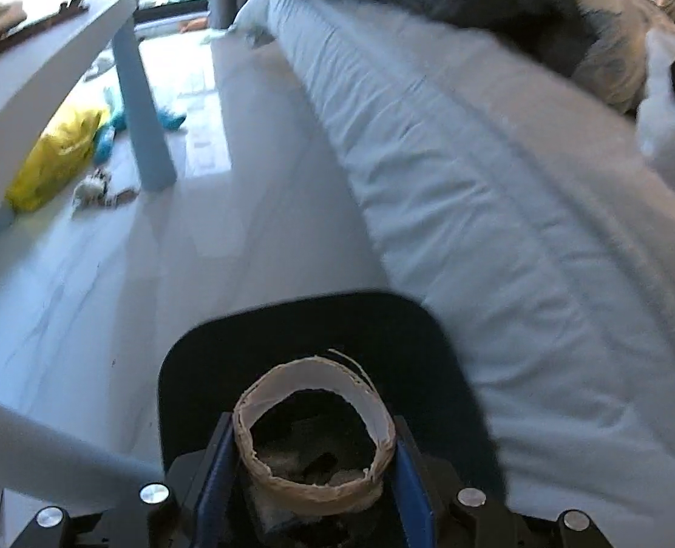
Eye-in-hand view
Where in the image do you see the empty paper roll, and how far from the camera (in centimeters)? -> (315,443), 47 centimetres
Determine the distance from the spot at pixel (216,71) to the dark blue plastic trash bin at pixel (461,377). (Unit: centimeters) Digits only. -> 133
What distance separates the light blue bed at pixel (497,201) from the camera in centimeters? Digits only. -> 24
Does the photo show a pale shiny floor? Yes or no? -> Yes
